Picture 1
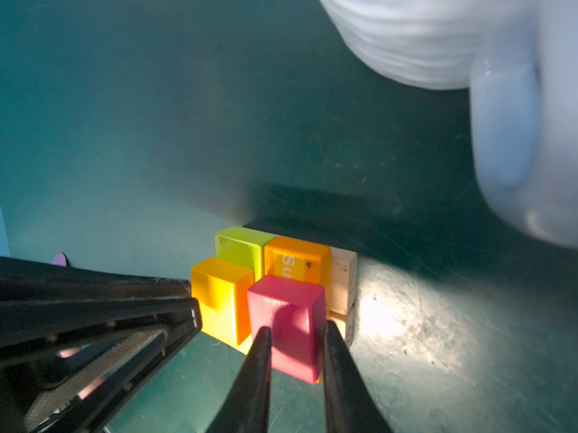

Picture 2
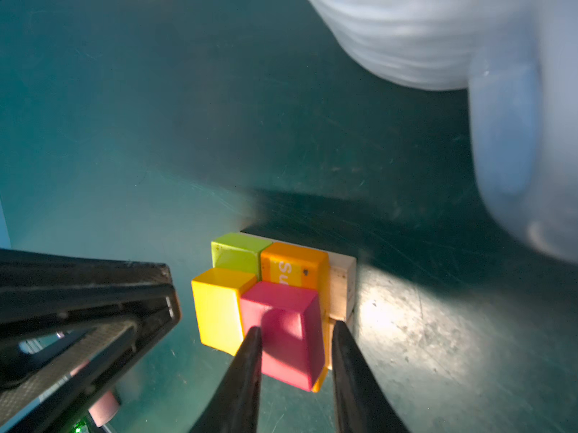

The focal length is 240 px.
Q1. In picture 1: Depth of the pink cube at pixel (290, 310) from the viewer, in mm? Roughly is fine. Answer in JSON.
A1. {"value_mm": 90}

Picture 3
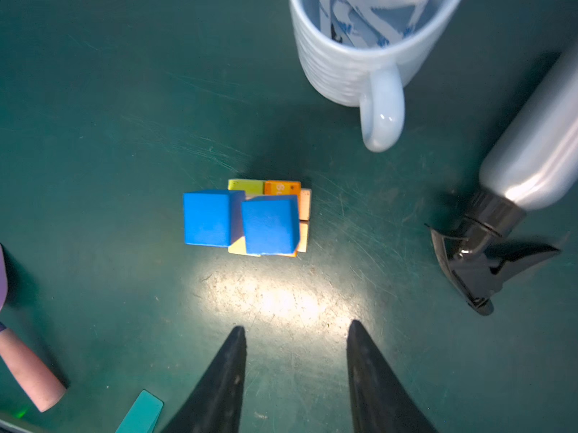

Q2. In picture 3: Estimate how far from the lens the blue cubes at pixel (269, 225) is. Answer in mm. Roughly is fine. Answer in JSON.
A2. {"value_mm": 139}

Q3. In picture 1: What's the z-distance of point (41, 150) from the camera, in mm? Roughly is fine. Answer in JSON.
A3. {"value_mm": 297}

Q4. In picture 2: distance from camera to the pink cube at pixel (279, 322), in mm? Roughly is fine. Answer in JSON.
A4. {"value_mm": 93}

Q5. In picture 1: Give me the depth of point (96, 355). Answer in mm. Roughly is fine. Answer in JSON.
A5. {"value_mm": 103}

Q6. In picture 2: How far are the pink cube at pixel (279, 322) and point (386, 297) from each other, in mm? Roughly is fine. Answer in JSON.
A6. {"value_mm": 54}

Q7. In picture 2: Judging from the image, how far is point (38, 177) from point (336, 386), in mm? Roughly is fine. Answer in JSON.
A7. {"value_mm": 428}

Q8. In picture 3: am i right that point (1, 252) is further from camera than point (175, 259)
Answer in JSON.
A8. {"value": true}

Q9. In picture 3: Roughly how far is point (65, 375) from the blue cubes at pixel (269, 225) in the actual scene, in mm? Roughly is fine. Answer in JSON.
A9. {"value_mm": 369}

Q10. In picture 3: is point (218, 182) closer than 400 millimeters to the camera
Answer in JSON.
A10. {"value": true}

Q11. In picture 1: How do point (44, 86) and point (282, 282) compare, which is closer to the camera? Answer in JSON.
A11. {"value": "point (282, 282)"}

